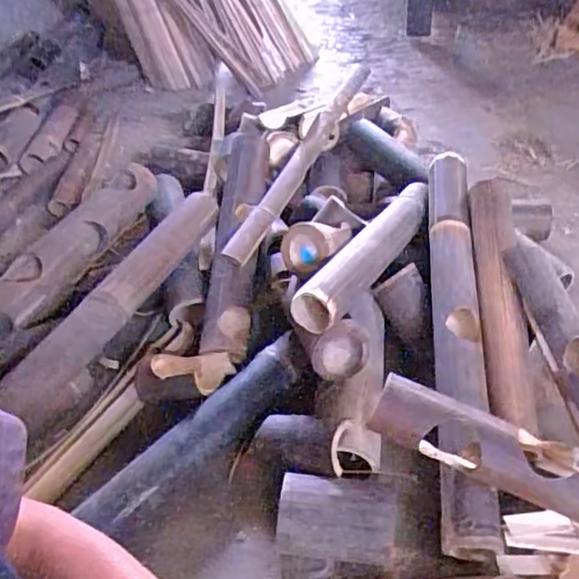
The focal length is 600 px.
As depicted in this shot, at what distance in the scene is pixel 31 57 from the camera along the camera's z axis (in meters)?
2.030

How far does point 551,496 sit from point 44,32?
6.837 ft

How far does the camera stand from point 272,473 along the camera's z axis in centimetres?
73.3

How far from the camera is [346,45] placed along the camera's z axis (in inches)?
81.31

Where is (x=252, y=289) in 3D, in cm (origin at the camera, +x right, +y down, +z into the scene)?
(-5.8, -0.1, 94.3)

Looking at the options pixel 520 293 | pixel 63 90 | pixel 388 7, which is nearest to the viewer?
pixel 520 293

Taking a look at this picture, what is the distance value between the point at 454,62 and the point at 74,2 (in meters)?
1.311

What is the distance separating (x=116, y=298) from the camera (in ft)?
2.889

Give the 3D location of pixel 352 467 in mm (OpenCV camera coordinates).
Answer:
(73, 207, 694)

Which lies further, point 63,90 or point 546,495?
point 63,90

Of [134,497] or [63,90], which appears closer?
[134,497]

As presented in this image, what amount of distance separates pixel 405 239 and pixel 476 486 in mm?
365

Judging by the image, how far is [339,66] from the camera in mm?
1996

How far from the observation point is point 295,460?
2.400 feet

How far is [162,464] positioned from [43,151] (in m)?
1.014

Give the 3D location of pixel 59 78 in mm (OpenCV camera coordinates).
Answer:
(-681, -625, 1773)

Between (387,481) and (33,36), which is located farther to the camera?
(33,36)

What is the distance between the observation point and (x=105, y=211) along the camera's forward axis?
102.5 cm

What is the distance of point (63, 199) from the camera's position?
1249 mm

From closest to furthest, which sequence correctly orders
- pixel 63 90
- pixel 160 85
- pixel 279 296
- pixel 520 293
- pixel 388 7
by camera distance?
pixel 520 293 < pixel 279 296 < pixel 63 90 < pixel 160 85 < pixel 388 7

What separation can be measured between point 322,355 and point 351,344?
4.0cm

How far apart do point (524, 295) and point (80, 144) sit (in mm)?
1232

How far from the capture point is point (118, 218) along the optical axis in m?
1.023
